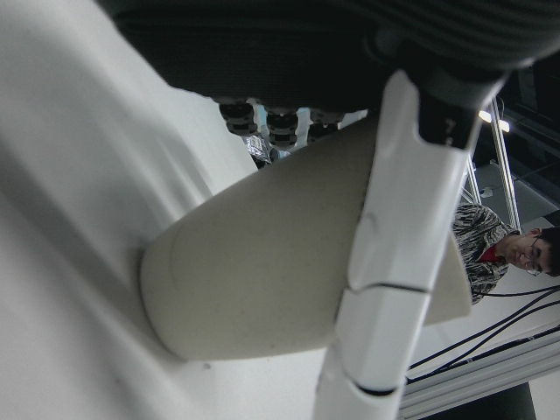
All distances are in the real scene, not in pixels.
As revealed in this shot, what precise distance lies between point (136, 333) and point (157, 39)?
101 millimetres

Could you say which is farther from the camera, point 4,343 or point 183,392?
point 183,392

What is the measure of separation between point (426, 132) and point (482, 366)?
0.778m

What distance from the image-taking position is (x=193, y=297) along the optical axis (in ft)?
0.425

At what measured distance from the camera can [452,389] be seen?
70.0 centimetres

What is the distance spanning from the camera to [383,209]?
0.080 metres

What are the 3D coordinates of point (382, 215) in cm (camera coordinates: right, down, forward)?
(2.0, 0.1, 8.0)

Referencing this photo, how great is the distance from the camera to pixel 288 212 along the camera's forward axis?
0.114 metres

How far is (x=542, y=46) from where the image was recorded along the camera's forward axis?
0.061 m

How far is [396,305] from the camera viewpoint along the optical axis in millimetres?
82

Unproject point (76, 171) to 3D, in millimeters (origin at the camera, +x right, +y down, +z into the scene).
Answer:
(-74, -13, 146)

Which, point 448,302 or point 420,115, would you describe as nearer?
point 420,115

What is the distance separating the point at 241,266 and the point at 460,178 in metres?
0.066

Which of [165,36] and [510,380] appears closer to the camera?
[165,36]

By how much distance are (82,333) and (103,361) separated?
0.011 m

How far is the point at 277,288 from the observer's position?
0.377 ft

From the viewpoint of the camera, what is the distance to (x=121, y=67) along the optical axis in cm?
22.6

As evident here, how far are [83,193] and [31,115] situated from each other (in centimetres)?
3.0

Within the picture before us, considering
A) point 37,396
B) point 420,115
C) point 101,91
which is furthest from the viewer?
point 101,91

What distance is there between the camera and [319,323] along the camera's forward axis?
0.381 feet

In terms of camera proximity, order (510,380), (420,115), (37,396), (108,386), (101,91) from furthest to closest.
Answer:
(510,380), (101,91), (108,386), (37,396), (420,115)

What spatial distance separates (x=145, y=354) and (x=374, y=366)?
3.47 inches

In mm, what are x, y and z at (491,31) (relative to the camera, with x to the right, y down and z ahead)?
(31, -26, 59)
